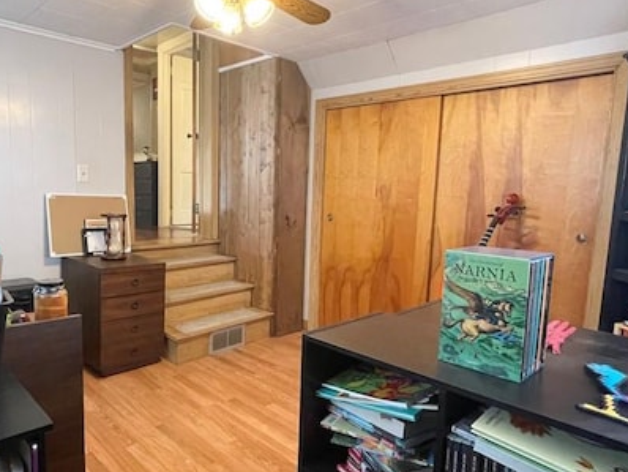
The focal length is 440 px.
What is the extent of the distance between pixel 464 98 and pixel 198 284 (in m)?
2.38

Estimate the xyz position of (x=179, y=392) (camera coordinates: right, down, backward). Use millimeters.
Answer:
(-812, 930, -2533)

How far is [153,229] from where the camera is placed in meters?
4.84

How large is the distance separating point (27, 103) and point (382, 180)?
250 cm

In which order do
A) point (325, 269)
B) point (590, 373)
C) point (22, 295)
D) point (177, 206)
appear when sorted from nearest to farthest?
point (590, 373), point (22, 295), point (325, 269), point (177, 206)

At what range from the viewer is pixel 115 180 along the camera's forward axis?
321 centimetres

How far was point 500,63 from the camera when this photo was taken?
2.73 m

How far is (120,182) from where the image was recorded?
3.24m

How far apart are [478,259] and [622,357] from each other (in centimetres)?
42

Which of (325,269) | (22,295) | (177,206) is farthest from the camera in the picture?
(177,206)

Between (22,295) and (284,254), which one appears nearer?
(22,295)

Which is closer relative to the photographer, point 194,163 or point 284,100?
point 284,100

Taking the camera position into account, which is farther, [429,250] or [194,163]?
[194,163]

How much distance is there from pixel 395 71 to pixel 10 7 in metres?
2.43

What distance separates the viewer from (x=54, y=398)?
1.23 meters

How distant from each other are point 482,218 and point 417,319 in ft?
6.03

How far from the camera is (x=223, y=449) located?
2027 mm

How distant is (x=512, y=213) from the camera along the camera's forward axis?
2.75m

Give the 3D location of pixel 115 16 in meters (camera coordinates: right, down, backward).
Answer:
(-1.18, -1.30, -2.48)

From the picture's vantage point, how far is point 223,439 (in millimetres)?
2104

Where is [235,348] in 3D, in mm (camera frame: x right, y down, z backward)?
(-609, 852, -3293)

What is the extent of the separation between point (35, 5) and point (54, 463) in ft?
7.83

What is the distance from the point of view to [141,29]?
2.71 metres
